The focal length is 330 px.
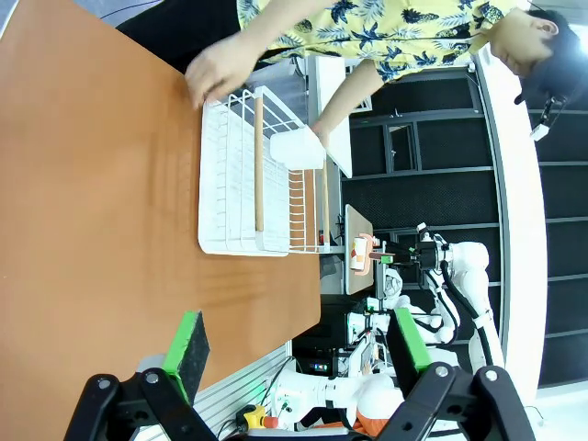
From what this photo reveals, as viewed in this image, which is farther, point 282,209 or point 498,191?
point 498,191

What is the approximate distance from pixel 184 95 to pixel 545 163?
413.1 cm

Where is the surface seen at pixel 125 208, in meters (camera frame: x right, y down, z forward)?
(-0.241, -0.025, 0.436)

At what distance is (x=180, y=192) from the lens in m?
0.554

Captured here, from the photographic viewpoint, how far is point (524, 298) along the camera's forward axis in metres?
3.035

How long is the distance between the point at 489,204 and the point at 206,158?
377.1cm

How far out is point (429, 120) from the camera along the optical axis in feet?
12.576

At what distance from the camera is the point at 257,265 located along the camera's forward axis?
81.0cm

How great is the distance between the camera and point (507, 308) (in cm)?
314.0

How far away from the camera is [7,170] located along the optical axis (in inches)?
10.32

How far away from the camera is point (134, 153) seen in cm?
45.4

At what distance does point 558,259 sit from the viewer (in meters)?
2.994

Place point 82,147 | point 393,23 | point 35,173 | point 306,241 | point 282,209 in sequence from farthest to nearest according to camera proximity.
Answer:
1. point 306,241
2. point 282,209
3. point 393,23
4. point 82,147
5. point 35,173

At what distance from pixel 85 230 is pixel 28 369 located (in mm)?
191

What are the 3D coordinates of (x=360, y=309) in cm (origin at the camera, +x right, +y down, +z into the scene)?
(49.8, 62.3, 239.8)

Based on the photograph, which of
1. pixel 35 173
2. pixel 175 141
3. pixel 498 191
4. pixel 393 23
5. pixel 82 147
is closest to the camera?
pixel 35 173

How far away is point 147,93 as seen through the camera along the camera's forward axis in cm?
47.6

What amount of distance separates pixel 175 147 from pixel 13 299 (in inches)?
14.50

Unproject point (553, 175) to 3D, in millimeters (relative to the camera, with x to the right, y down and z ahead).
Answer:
(3092, -589, 3081)

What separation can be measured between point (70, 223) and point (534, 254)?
4.022 m

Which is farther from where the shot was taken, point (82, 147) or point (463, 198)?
point (463, 198)

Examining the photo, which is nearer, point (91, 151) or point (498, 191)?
point (91, 151)

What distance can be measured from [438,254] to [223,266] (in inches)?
26.69
